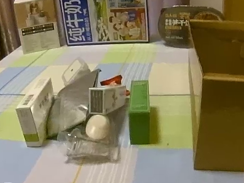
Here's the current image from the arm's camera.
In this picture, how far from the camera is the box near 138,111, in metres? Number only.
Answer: 0.357
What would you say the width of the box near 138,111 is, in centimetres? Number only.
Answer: 3.0
